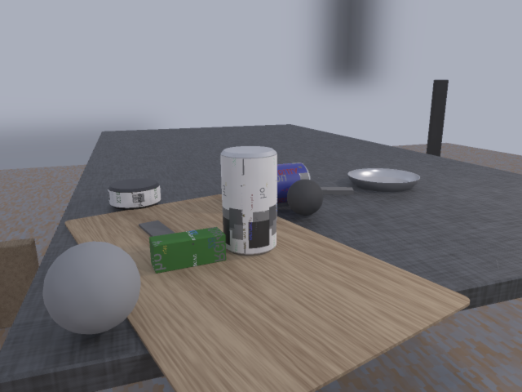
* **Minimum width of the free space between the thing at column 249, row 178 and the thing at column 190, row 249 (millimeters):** 8 mm
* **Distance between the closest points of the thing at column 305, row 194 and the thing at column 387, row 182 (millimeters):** 164 mm
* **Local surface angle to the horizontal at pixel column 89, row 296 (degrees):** 76 degrees
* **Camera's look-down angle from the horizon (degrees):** 15 degrees
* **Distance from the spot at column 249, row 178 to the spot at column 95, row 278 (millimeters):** 202 mm
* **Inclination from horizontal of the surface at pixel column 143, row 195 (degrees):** 90 degrees
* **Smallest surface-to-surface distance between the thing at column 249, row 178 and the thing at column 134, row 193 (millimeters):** 209 mm
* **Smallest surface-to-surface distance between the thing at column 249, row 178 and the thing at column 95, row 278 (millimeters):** 142 mm
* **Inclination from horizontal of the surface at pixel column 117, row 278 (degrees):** 63 degrees
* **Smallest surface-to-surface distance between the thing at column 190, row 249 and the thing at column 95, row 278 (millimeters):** 64 mm
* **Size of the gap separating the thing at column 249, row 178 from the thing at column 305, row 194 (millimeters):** 99 mm
